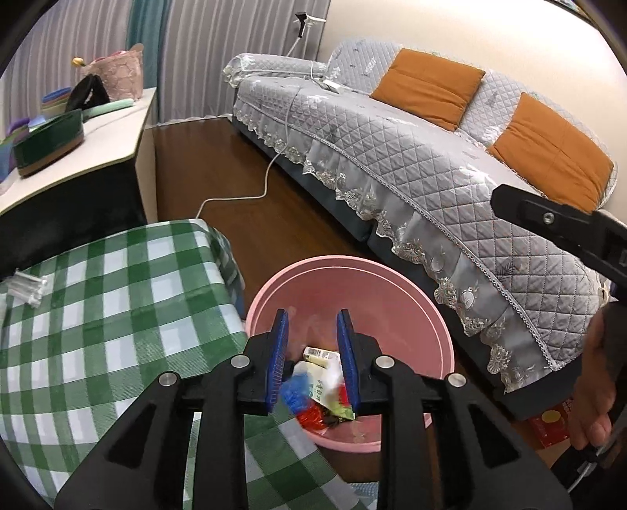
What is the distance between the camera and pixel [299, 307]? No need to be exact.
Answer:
That's 14 inches.
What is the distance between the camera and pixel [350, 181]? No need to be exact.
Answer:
That's 26 inches.
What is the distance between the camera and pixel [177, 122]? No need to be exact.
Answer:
That's 63 inches.
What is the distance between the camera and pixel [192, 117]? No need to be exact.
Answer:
That's 65 inches.
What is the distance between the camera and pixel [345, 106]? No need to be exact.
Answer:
That's 24 inches.
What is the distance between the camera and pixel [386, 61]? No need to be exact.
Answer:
That's 41 inches.
